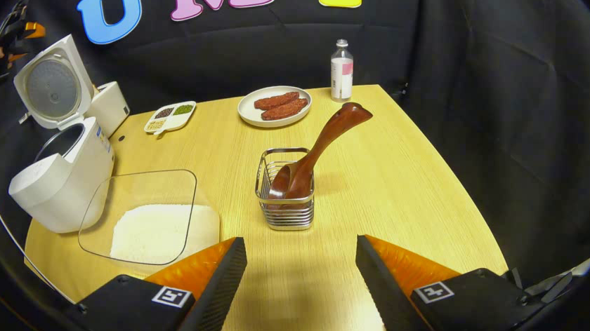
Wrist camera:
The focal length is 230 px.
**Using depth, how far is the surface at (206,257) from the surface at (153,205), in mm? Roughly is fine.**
Around 330 millimeters, point to point.

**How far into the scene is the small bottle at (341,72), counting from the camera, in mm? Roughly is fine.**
Somewhere near 557 millimeters.

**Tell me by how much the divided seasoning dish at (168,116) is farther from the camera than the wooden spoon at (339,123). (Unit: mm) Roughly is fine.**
Just about 374 millimeters.

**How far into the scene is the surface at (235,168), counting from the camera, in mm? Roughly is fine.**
Somewhere near 455 millimeters.

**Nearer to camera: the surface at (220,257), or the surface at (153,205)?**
It's the surface at (220,257).

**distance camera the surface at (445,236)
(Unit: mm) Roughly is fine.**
Estimated at 283 millimeters.

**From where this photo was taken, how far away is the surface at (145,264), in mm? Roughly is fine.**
Its depth is about 190 millimeters.

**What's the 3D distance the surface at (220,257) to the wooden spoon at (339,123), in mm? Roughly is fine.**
Roughly 199 millimeters in a straight line.

